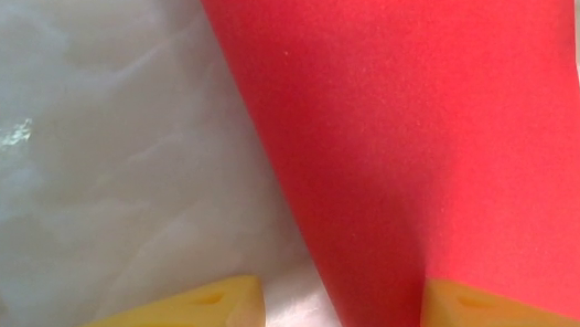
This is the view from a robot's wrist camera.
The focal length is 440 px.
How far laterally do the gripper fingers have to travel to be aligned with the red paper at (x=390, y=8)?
right: 1.0 centimetres
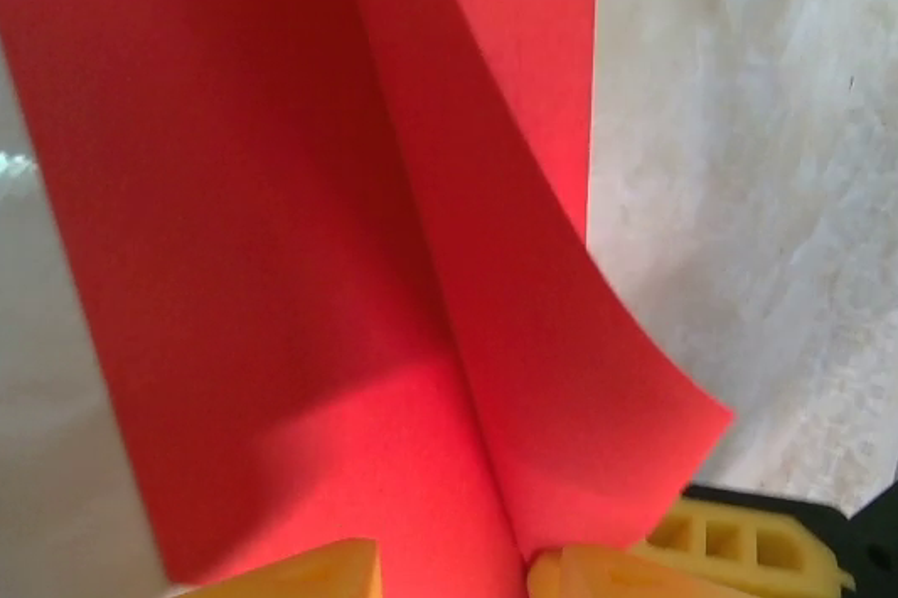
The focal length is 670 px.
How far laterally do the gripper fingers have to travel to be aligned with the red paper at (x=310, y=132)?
left: 2.2 centimetres
